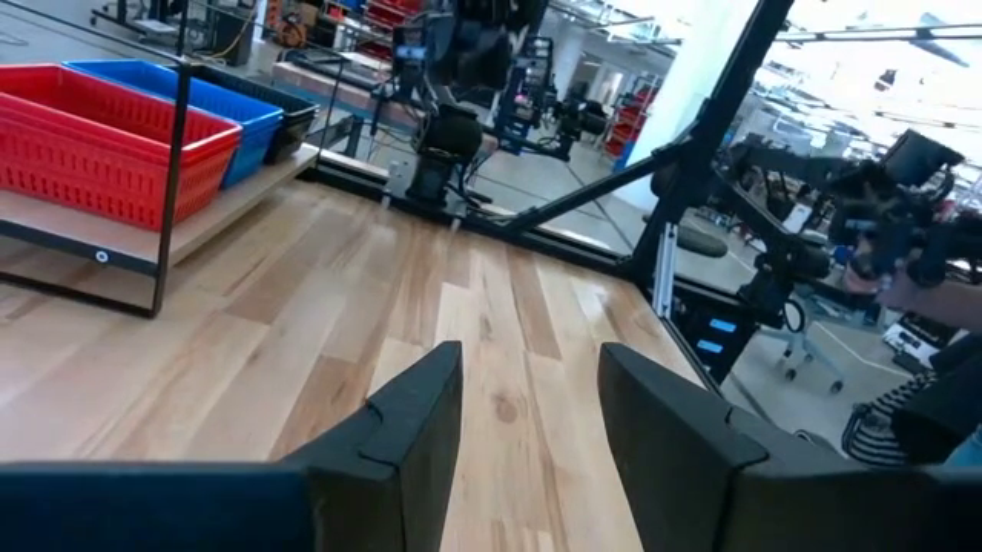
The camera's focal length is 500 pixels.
To be level with the red basket near (86, 129), the gripper must still advance 9 inches.
The left/right gap between the gripper fingers and the red basket near (86, 129) measures 11 inches to the left.
